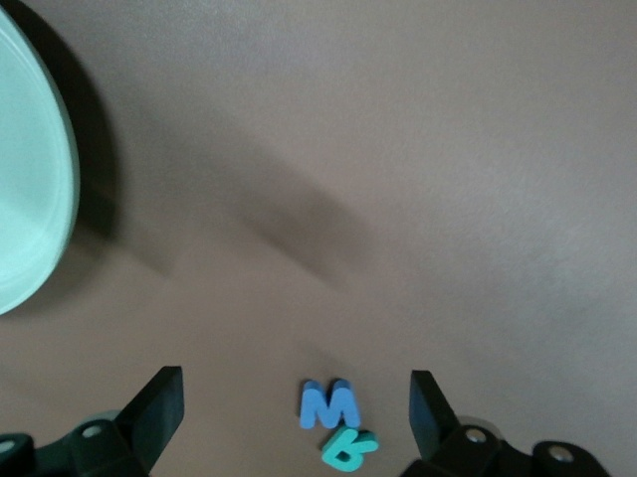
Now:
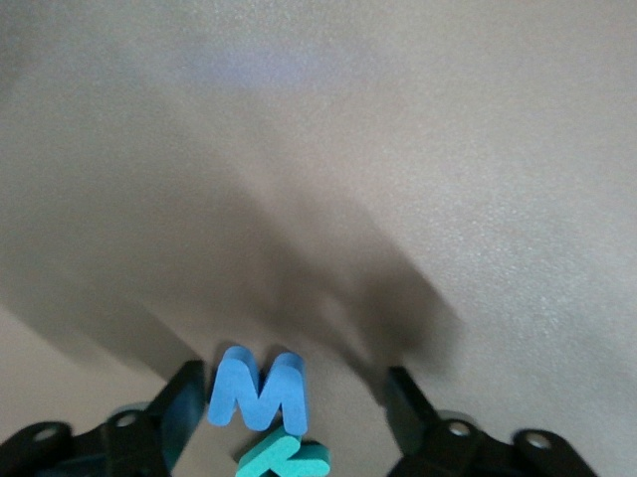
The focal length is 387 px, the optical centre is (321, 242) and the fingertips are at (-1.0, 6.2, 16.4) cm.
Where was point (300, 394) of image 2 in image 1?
[352, 403]
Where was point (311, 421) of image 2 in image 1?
[361, 418]
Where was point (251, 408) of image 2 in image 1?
[325, 416]
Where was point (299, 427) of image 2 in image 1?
[355, 422]
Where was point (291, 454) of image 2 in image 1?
[353, 440]
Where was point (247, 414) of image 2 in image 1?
[323, 420]
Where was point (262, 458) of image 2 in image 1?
[336, 445]
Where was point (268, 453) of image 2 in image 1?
[339, 441]
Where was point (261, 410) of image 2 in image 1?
[331, 416]
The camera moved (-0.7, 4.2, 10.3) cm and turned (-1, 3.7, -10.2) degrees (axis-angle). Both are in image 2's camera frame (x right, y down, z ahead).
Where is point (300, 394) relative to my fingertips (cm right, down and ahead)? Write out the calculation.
Same point in image 1: (352, 403)
Lens distortion: small
Without the rotation = (352, 403) rotated by (1, -3.7, 10.2) degrees = (299, 396)
Parallax in y = 396 − 394 = 2 px, too small to triangulate
Estimated depth ≈ 14.1 cm
Right of the camera = (x − centre x) × depth ÷ focal length = (300 − 321) × 14.1 ÷ 387 = -0.8 cm
Down from the camera = (y − centre y) × depth ÷ focal length = (394 − 242) × 14.1 ÷ 387 = 5.5 cm
From the fingertips = (right, down, depth) − fingertips = (-0.8, 5.5, 14.1) − (-1.0, 6.2, 16.4) = (0.2, -0.7, -2.3) cm
Between the fingers? yes
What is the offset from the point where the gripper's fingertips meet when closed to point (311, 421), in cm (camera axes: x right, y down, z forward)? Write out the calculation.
Same point in image 1: (361, 418)
Lens distortion: small
Without the rotation = (361, 418) rotated by (1, -3.7, 10.2) degrees = (305, 412)
Parallax in y = 412 − 421 = -9 px, too small to triangulate
Estimated depth ≈ 15.4 cm
Right of the camera = (x − centre x) × depth ÷ focal length = (311 − 321) × 15.4 ÷ 387 = -0.4 cm
Down from the camera = (y − centre y) × depth ÷ focal length = (421 − 242) × 15.4 ÷ 387 = 7.1 cm
From the fingertips = (right, down, depth) − fingertips = (-0.4, 7.1, 15.4) − (-1.0, 6.2, 16.4) = (0.6, 0.9, -1.0) cm
Between the fingers? yes
